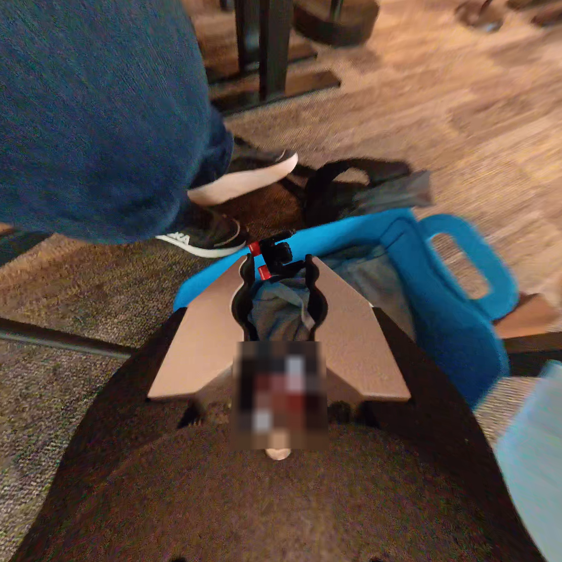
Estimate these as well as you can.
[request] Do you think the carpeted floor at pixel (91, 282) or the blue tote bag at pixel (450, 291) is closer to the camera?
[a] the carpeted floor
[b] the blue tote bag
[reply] b
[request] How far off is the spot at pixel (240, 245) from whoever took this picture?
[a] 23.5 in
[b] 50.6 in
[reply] a
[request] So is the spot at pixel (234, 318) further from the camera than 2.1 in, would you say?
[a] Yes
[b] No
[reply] a
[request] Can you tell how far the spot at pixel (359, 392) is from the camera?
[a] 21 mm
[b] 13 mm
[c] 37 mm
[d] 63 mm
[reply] d
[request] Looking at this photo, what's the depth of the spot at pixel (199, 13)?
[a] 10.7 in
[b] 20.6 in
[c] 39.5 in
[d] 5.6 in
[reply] c
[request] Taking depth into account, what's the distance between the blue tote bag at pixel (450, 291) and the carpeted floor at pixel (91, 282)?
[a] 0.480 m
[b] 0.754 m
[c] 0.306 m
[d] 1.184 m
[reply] b
